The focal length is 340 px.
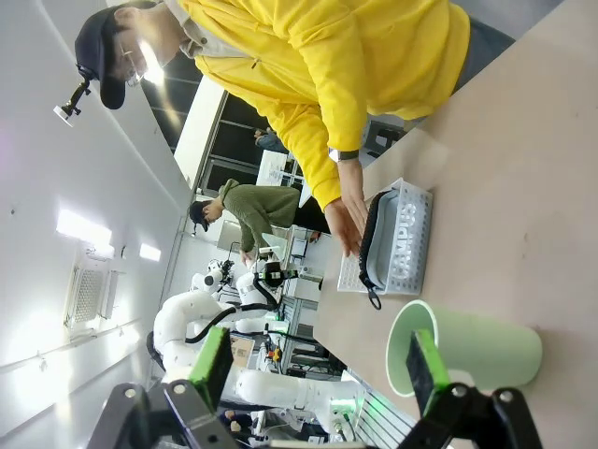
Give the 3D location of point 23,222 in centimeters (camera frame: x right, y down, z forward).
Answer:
(-175.0, -6.4, 163.7)

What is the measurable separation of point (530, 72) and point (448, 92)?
32.0cm

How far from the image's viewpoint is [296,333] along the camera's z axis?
7.767ft

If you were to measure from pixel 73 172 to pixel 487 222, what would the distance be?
2662 millimetres

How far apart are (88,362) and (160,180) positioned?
2442 mm

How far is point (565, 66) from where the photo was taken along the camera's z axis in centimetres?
29.0

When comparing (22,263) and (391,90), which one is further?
(22,263)

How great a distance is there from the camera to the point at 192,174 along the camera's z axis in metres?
5.606

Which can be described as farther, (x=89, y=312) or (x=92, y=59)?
(x=89, y=312)

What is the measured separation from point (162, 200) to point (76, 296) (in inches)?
86.94

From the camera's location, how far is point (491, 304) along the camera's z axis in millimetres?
383

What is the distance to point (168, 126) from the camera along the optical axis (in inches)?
214.55

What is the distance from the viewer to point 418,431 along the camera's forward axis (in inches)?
3.00

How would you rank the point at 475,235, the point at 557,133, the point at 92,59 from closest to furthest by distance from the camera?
the point at 557,133
the point at 475,235
the point at 92,59

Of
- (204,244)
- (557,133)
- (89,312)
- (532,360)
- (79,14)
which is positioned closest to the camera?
(532,360)

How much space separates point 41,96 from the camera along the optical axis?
1.527 m

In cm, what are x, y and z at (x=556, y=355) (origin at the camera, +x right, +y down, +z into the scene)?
(26.1, 12.5, 25.6)

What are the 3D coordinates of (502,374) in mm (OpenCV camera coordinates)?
(192, 134, 260)

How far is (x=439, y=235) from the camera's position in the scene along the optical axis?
1.814 ft

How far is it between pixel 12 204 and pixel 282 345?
2042 millimetres

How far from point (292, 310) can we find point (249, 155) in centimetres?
417.7

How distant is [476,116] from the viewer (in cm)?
49.4
